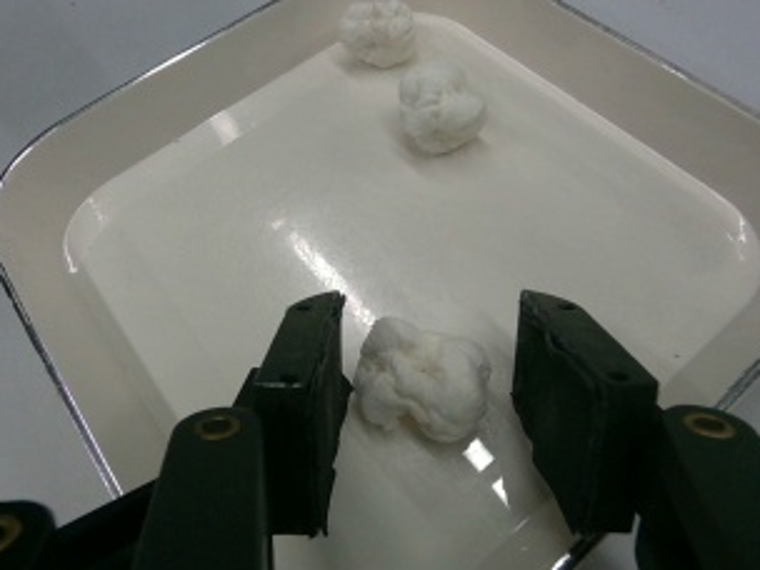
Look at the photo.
The tray seen at (231, 193) doesn't move. Which way, right or left, does the fluffy white cotton wad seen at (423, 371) need to travel in the image to reach it?
A. left
B. right
Answer:
A
Which way, left or right, should the small cotton ball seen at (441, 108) be dragged across the image to reach the tray seen at (231, 193)?
A. left
B. right
Answer:
A
Is the small cotton ball too wide for a 3 centimeters grip?
A. No
B. Yes
Answer:
A
For grasp planning: is the width of the fluffy white cotton wad less than 3 centimeters?
A. Yes
B. No
Answer:
A
Which is it in the photo: is the fluffy white cotton wad up or down from the tray seen at (231, 193)?
A. down
B. up
Answer:
A
